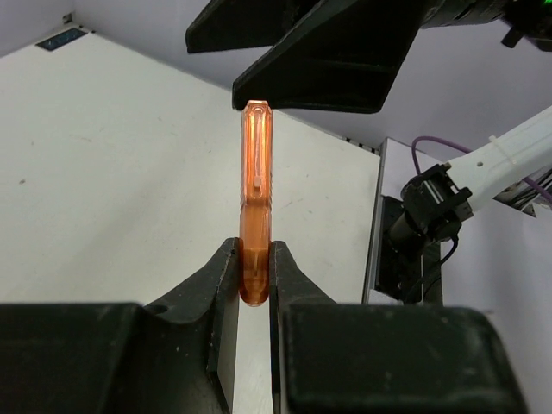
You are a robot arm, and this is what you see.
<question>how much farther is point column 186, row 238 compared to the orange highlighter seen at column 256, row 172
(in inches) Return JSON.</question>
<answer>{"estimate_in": 12.5}</answer>
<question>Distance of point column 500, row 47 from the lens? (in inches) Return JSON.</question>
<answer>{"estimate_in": 22.6}</answer>
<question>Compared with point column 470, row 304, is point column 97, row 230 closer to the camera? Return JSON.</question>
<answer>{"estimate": true}</answer>
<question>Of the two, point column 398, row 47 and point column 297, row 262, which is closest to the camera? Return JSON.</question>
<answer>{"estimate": "point column 398, row 47"}</answer>
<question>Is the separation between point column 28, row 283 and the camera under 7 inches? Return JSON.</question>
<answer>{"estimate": false}</answer>
